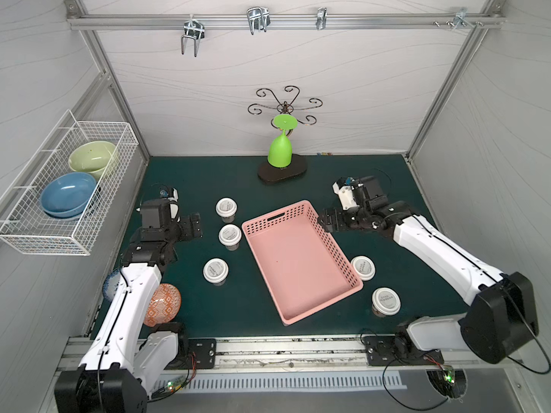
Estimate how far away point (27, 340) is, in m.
0.640
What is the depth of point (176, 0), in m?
0.805
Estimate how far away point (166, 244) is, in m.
0.588
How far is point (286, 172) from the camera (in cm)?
116.9
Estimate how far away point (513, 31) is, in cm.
77.6
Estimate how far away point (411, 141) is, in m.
1.233
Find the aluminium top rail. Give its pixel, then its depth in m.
(74, 21), 0.786 m
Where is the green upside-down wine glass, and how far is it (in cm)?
(280, 150), 92.4 cm
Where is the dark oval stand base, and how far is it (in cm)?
(267, 173), 117.0 cm
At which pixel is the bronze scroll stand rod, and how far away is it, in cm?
(288, 110), 94.0 cm
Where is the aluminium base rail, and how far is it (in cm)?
(231, 353), 76.4 cm
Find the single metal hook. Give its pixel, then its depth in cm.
(321, 19), 79.9 cm
